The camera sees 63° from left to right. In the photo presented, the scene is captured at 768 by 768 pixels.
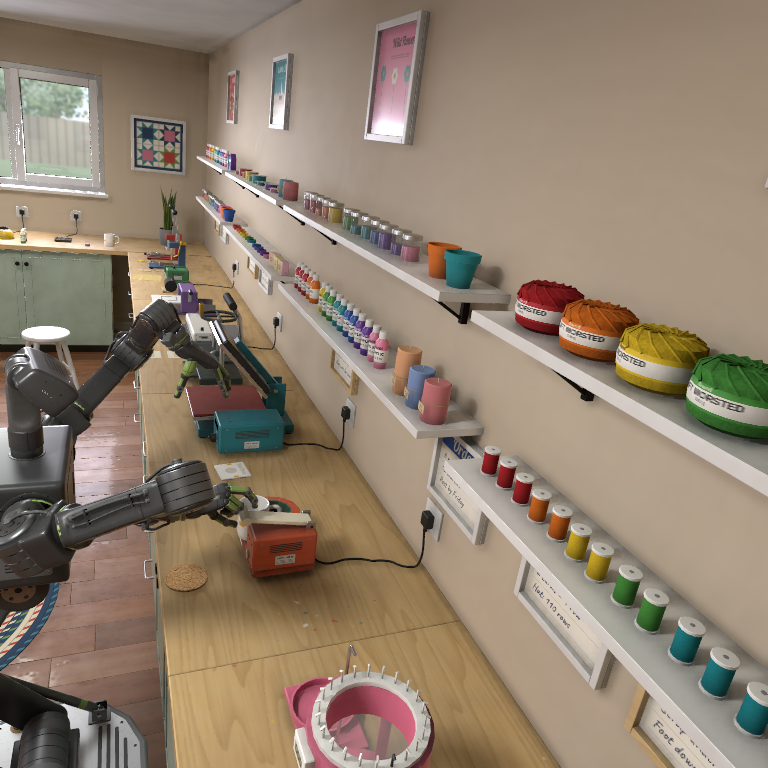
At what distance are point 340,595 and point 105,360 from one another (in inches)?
34.41

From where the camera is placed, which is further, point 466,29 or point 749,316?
point 466,29

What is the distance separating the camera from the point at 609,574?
0.936 metres

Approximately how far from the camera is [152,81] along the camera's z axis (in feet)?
17.003

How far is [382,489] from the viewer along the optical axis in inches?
76.90

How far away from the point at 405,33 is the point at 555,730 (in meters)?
1.704

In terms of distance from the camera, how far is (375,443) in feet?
6.559

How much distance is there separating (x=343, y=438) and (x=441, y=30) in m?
1.288

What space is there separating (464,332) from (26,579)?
1072mm

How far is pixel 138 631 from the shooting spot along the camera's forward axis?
2495 mm

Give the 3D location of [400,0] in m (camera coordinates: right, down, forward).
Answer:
(0.046, -1.071, 1.758)

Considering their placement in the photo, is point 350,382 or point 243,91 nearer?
point 350,382

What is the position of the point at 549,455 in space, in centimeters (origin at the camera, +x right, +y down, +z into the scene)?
(31.2, 13.5, 118.7)

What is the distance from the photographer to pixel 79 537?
1.128m

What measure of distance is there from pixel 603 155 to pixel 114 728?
1949mm

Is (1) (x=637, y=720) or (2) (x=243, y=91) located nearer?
(1) (x=637, y=720)

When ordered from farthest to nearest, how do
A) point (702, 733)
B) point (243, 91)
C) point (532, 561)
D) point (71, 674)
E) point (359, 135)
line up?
point (243, 91) > point (71, 674) > point (359, 135) > point (532, 561) > point (702, 733)

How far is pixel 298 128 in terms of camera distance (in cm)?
276.0

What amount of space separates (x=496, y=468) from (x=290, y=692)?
23.55 inches

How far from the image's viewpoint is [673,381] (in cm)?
77.6

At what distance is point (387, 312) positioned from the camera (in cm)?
188.8

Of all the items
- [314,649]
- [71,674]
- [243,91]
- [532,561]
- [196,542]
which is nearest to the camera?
[532,561]

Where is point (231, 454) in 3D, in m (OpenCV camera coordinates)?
(-0.514, 0.238, 2.120)
